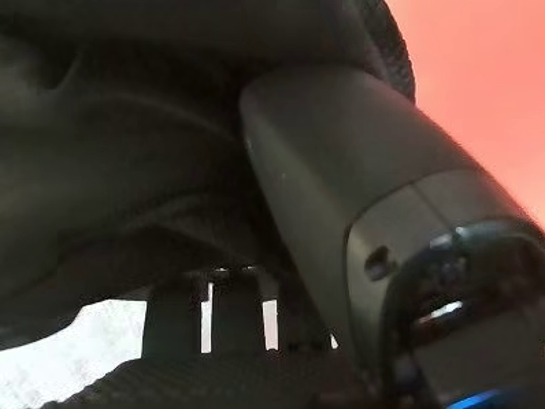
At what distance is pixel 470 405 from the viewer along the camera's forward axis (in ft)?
0.165

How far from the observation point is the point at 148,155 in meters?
0.096

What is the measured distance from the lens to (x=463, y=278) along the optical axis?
53 millimetres

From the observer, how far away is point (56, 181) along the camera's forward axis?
0.096 metres

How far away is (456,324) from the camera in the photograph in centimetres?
5.5

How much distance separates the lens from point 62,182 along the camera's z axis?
9.6cm

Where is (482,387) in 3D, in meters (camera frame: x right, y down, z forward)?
(0.025, 0.022, 0.051)

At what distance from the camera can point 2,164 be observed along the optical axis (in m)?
0.098

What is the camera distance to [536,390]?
2.00 inches

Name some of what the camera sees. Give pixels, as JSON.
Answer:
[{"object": "cloth", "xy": [44, 123]}]
